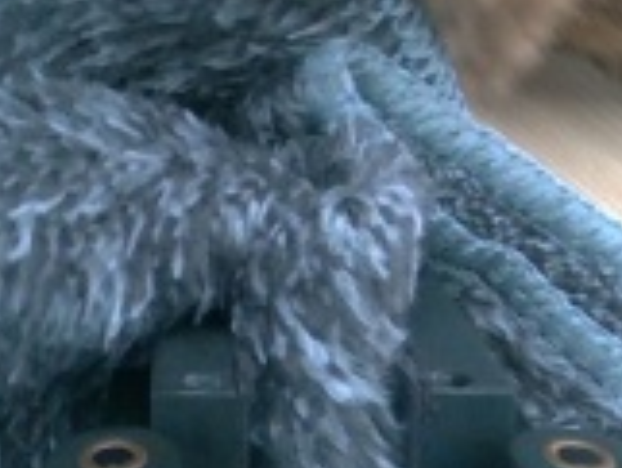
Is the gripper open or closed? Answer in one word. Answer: Open
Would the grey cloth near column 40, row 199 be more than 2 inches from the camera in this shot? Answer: Yes
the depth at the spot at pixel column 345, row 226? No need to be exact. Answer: 3 inches
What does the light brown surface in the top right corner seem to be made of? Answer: It seems to be made of wood, or something with a wood-like finish.
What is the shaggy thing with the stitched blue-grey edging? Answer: A fuzzy grey cloth
